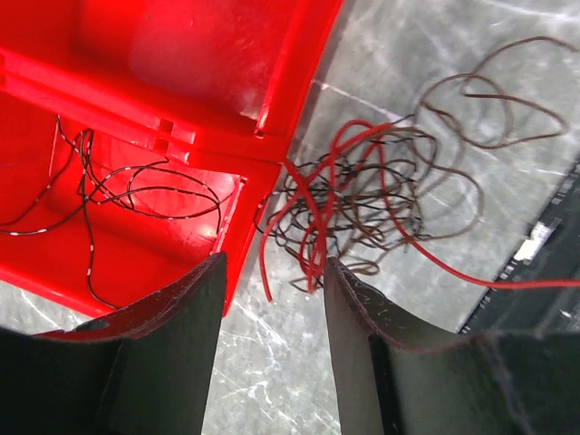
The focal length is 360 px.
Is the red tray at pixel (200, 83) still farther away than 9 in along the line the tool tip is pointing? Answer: no
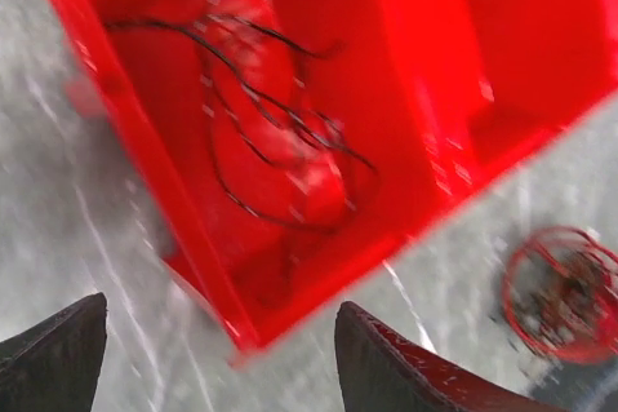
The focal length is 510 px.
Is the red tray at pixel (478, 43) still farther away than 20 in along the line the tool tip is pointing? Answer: no
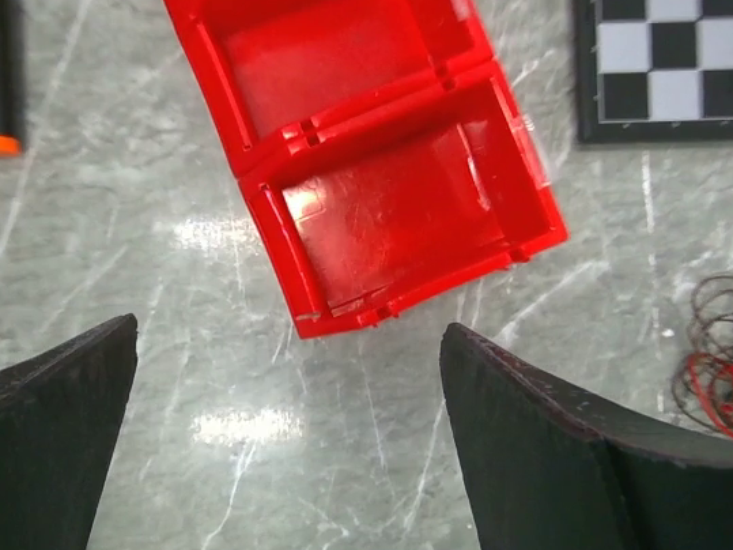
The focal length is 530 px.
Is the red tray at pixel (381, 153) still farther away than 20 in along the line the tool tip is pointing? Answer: no
